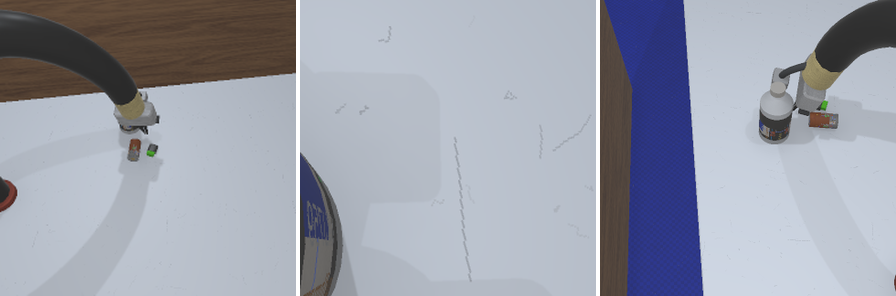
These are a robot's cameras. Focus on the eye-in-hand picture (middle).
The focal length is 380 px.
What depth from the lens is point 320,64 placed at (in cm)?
11.7

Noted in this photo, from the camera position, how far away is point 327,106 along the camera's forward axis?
0.373 ft

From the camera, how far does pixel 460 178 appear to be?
0.115 metres

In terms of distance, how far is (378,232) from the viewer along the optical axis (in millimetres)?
107

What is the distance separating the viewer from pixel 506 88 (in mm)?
126

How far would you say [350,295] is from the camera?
10.1 centimetres

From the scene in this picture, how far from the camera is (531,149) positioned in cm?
12.2

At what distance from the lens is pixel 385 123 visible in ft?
0.379

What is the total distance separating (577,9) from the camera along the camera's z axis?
5.42 inches
